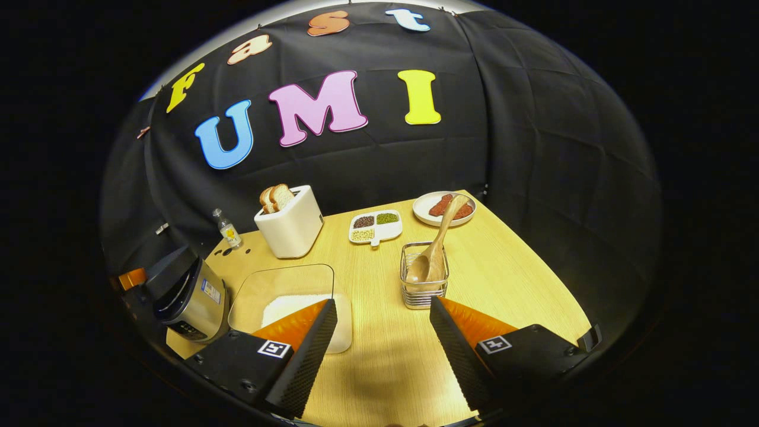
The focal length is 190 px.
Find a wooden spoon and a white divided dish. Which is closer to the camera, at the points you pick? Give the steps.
Wooden spoon: pixel (425, 270), depth ≈ 31.1 cm
White divided dish: pixel (383, 232), depth ≈ 56.8 cm
Comparison: 31.1 < 56.8
Closer: wooden spoon
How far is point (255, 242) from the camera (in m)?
0.651
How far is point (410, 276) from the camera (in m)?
0.323
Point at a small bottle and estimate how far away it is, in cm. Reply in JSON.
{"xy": [227, 230], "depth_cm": 57.7}
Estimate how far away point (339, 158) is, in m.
0.753
